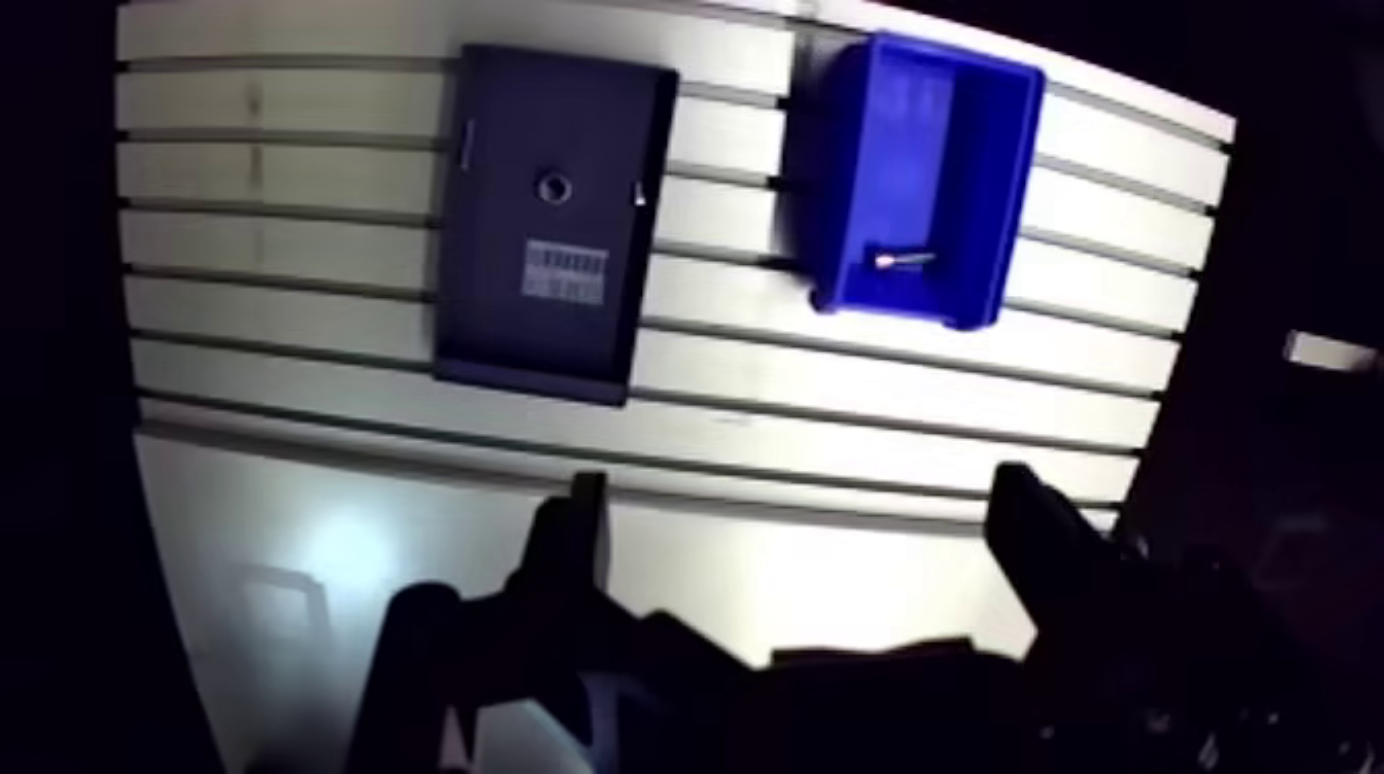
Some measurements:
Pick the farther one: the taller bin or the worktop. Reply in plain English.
Farther: the worktop
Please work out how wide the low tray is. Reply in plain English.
I'd say 13.0 centimetres.
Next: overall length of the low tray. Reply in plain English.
20.9 centimetres end to end.
